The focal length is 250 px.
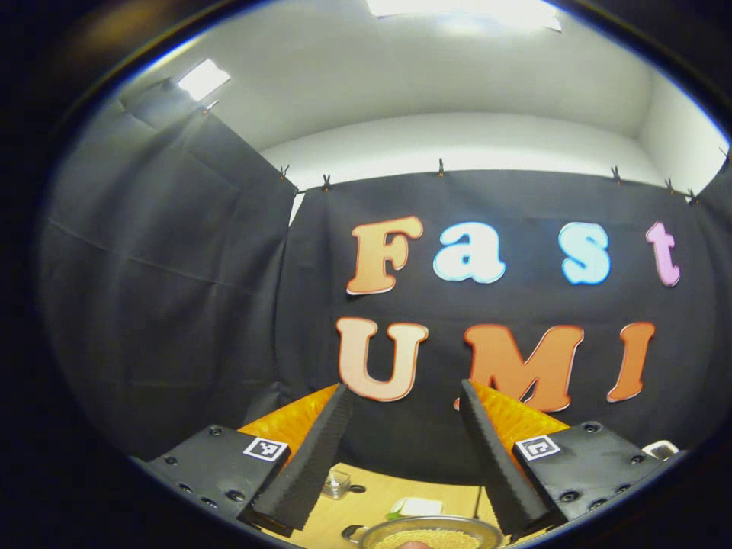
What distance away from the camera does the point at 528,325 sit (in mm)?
583

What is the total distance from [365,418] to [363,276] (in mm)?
602

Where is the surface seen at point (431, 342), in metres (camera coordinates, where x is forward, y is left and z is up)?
(0.711, -0.201, -0.243)

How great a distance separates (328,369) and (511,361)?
64.5 cm

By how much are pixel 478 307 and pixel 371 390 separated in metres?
0.477

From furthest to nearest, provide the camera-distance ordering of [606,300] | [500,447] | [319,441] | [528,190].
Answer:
[528,190], [606,300], [319,441], [500,447]

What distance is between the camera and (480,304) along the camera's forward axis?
685 mm

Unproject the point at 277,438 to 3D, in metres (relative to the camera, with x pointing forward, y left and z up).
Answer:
(0.080, 0.043, -0.081)

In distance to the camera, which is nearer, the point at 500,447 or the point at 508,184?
the point at 500,447

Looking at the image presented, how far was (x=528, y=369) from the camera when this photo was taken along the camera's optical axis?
1.793ft

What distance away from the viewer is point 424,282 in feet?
2.587

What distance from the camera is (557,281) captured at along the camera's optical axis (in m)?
0.554

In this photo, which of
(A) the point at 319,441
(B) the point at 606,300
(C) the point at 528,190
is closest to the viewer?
(A) the point at 319,441

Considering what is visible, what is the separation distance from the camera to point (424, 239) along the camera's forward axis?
831mm

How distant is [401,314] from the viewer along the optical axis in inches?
31.22

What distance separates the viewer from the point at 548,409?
45.5 centimetres

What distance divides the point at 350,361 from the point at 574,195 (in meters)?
1.026

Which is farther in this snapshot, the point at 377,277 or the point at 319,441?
the point at 377,277

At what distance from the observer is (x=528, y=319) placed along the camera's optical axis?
589 millimetres

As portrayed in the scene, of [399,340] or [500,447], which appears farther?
[399,340]

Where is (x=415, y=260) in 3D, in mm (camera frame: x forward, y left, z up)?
(828, -169, 56)

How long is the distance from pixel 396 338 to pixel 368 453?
532mm

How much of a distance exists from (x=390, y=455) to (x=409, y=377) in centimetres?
38.6
